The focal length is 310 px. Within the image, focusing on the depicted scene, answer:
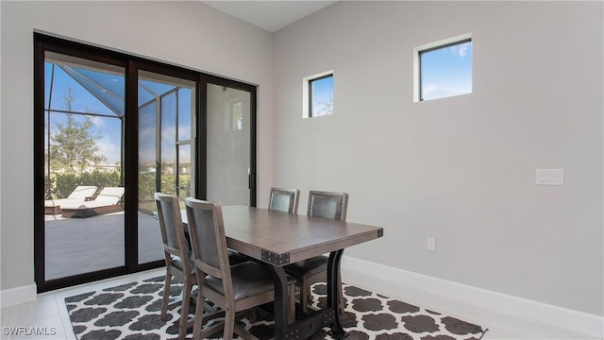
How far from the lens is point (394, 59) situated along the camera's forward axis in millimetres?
3312

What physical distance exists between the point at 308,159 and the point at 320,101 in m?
0.81

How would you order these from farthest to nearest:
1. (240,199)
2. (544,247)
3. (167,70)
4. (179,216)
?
(240,199) → (167,70) → (544,247) → (179,216)

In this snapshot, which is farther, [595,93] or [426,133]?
[426,133]

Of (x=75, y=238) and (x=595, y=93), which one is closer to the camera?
(x=595, y=93)

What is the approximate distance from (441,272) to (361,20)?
2.86 metres

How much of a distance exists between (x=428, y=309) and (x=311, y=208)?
50.1 inches

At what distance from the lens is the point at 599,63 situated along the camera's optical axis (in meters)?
2.19

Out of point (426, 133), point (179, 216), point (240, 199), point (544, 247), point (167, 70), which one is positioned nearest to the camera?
point (179, 216)

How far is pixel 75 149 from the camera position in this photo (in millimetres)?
3170

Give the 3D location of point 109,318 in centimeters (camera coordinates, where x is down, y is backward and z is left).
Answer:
(114, -238, 147)

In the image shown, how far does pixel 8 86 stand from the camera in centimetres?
267

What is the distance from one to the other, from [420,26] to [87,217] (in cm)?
394

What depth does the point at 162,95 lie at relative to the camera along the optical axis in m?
3.82

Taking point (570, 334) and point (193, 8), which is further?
point (193, 8)

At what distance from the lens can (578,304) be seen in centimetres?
227

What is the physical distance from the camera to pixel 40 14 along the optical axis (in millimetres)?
2805

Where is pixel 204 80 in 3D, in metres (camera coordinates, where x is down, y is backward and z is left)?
(-1.18, -4.11, 1.29)

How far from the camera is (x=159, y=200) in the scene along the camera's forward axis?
89.1 inches

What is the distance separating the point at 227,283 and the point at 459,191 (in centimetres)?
223

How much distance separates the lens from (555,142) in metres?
2.36

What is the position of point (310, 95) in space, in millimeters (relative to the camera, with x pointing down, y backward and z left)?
(-1049, -4410, -127)

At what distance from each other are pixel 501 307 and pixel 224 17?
14.6 feet
